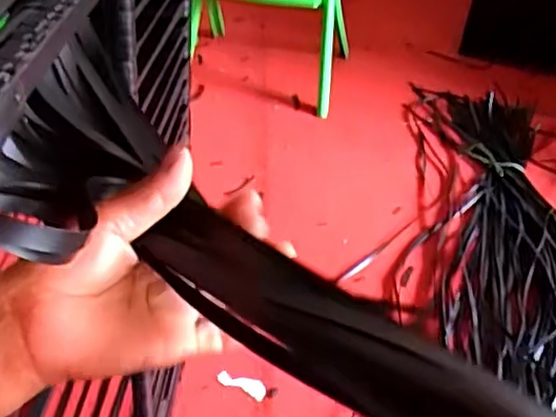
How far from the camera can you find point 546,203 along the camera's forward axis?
4.390 ft

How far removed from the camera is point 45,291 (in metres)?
0.275

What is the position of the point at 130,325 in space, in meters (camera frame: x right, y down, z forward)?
(-0.064, 0.050, 0.290)

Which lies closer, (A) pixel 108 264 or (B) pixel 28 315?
(B) pixel 28 315

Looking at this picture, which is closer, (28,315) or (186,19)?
(28,315)

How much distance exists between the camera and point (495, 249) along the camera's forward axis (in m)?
1.214

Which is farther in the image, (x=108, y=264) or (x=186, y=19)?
(x=186, y=19)

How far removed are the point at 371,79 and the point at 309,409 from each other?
954 millimetres

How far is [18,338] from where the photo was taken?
0.267m

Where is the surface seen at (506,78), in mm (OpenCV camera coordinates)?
(564, -326, 1691)

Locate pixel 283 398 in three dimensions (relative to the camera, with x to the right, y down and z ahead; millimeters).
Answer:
(6, 265, 954)

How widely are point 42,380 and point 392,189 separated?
120.1 cm

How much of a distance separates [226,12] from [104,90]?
159.2 centimetres

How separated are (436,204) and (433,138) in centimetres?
25.0

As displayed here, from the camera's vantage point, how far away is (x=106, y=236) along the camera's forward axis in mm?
294

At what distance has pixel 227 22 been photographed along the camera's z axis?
190.8 cm

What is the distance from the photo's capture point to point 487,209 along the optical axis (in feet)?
4.302

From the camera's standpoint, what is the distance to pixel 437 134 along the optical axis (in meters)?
1.550

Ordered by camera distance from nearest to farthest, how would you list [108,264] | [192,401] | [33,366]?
1. [33,366]
2. [108,264]
3. [192,401]

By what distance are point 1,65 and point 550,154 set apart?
1420 mm

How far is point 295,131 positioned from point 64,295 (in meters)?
1.311

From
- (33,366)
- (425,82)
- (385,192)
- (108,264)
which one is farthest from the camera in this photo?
(425,82)

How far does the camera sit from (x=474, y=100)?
5.393 ft
